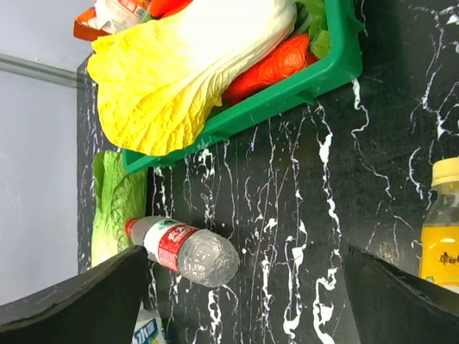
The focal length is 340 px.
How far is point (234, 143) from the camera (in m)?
0.419
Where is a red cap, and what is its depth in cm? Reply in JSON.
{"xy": [130, 223], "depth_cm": 51.6}
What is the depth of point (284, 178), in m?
0.361
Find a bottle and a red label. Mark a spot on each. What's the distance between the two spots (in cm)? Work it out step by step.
Bottle: at (198, 253), depth ≈ 37.4 cm
Red label: at (171, 241), depth ≈ 40.8 cm
Offset across the image ≈ 3.9 cm
Depth offset = 40.8 − 37.4 = 3.4 cm
Straight-line distance = √(offset across the image² + depth offset²) = √(3.9² + 3.4²) = 5.2 cm
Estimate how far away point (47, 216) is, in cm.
81.9
